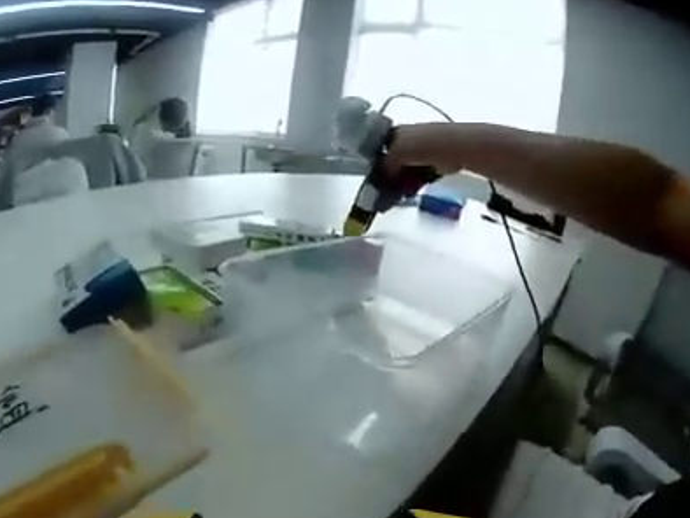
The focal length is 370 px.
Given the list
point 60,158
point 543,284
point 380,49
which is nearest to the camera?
point 543,284

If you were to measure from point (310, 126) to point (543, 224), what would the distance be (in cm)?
201.1

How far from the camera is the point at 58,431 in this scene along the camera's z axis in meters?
0.15

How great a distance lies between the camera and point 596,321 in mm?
1862

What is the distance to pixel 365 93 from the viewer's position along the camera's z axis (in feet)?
8.47

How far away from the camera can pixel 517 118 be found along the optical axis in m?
1.97

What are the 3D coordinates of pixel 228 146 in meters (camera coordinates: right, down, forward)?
(-1.089, -1.144, 3.381)

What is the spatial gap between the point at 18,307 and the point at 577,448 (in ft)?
5.55

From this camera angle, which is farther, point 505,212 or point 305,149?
point 305,149

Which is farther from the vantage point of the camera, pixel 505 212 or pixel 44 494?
pixel 505 212

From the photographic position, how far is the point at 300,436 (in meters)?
0.20

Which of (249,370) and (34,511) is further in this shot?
(249,370)

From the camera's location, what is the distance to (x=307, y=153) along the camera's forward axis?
291.0 centimetres

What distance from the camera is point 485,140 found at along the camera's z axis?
15.14 inches

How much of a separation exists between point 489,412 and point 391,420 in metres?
0.10

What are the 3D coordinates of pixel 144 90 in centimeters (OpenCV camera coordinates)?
(-259.2, -248.7, 417.2)

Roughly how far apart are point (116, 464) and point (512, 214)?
66.93 inches

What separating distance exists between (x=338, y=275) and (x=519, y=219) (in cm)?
141.8

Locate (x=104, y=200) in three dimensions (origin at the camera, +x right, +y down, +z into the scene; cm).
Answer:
(-62.8, -19.2, 83.4)

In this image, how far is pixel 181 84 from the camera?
3740 mm

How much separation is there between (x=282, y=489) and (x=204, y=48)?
4.40 meters

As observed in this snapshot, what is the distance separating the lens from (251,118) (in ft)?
10.75

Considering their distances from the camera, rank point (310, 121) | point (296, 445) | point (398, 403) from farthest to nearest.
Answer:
point (310, 121) → point (398, 403) → point (296, 445)
